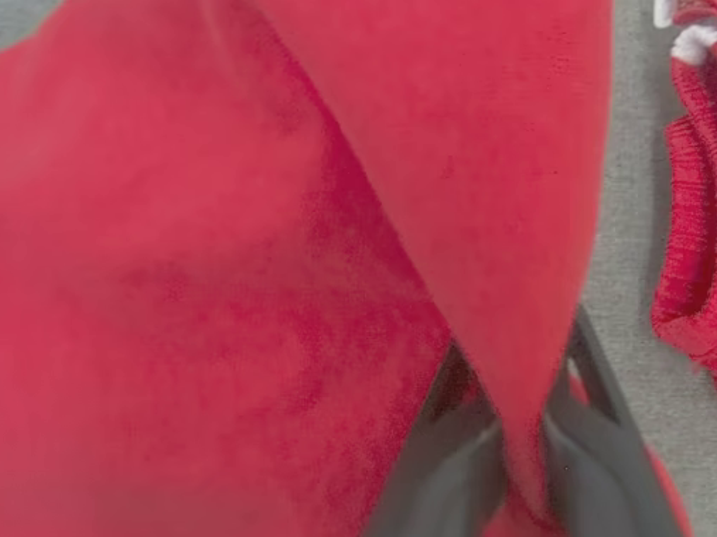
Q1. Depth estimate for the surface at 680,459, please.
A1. 196 millimeters

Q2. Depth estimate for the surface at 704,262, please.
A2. 190 millimeters

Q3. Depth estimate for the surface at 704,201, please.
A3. 195 millimeters

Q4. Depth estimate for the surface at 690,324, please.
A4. 180 millimeters

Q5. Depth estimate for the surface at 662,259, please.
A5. 213 millimeters

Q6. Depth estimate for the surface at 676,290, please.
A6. 193 millimeters

